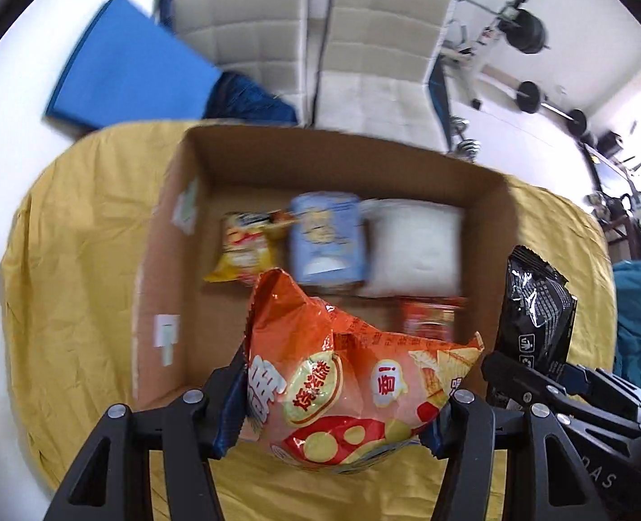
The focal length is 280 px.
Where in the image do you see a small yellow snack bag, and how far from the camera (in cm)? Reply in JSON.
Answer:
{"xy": [244, 252], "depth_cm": 29.1}

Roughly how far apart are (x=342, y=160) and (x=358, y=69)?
0.806 meters

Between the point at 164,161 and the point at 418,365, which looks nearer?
the point at 418,365

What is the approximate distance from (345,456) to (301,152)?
0.887 ft

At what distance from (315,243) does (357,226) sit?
0.167 ft

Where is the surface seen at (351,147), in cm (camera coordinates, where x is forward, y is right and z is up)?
(25.8, 3.1, 11.3)

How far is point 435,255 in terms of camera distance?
0.925 ft

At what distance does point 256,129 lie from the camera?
24.1cm

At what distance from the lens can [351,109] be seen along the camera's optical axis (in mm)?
781

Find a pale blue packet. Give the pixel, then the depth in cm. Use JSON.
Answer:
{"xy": [327, 243], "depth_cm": 29.3}

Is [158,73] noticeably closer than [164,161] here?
No

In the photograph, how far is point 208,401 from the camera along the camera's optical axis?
3.04 inches

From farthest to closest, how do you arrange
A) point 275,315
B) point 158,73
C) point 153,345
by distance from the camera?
1. point 158,73
2. point 153,345
3. point 275,315

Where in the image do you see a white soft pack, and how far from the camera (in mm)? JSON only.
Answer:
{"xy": [415, 243], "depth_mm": 284}

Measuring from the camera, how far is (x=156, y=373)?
0.722 ft

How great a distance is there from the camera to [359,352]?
0.273ft

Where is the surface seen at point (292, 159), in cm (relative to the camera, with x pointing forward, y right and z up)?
(28.6, -3.1, 11.1)

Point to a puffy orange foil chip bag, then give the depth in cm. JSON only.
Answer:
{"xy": [352, 382], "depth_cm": 7.9}

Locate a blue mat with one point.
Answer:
[131,67]

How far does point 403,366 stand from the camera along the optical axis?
0.257ft

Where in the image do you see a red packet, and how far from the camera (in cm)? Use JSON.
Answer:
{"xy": [428, 319], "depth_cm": 28.1}

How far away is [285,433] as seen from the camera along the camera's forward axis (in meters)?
0.076

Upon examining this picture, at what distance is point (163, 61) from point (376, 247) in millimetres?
692
